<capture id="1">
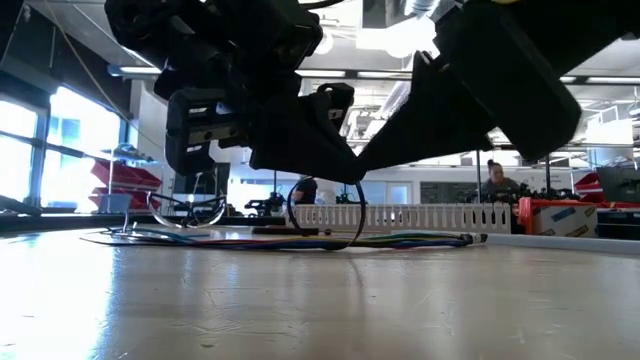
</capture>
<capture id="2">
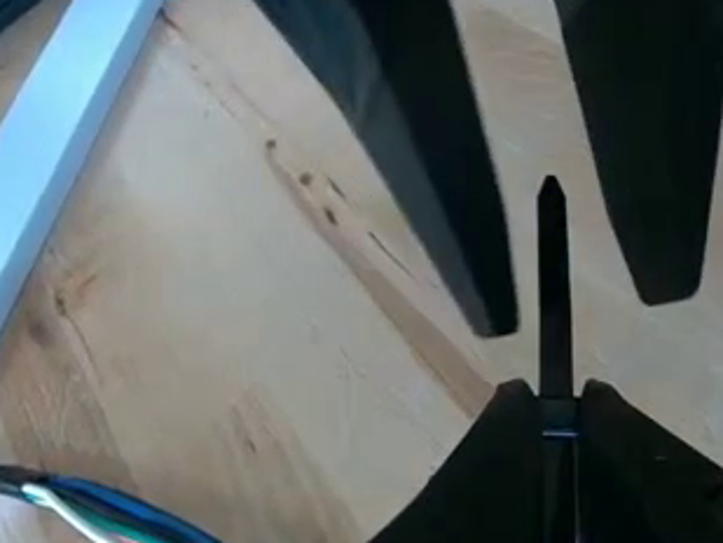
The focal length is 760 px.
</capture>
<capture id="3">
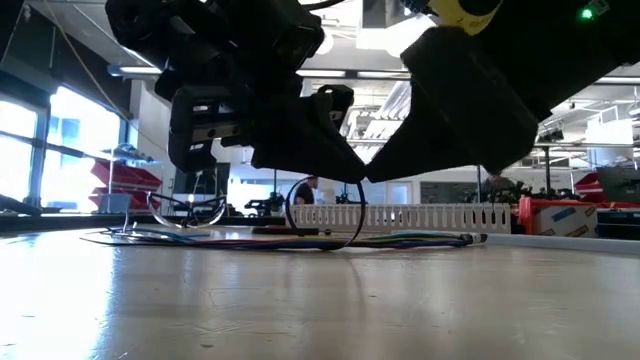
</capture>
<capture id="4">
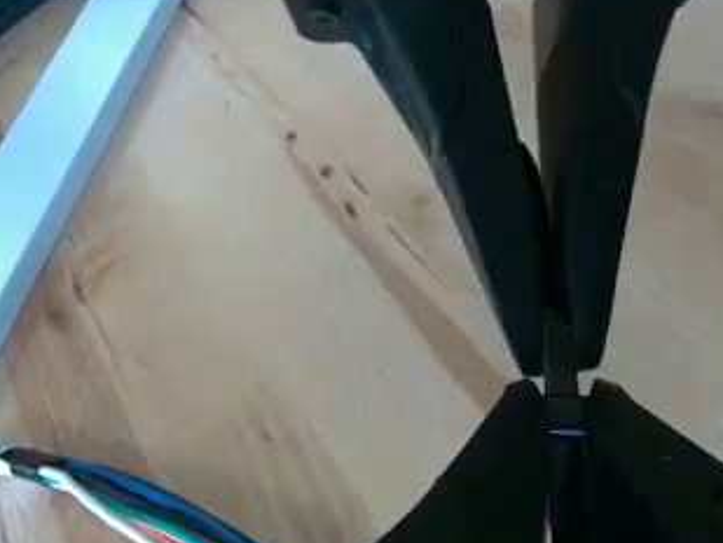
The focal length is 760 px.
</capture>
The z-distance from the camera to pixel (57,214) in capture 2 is thirty-one centimetres.
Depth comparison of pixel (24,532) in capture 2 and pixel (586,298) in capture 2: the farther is pixel (24,532) in capture 2.
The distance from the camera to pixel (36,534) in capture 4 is twenty-two centimetres.
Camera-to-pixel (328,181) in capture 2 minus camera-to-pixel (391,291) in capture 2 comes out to four centimetres.
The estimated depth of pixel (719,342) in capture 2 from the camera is sixteen centimetres.
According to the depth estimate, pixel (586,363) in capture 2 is seventeen centimetres from the camera.
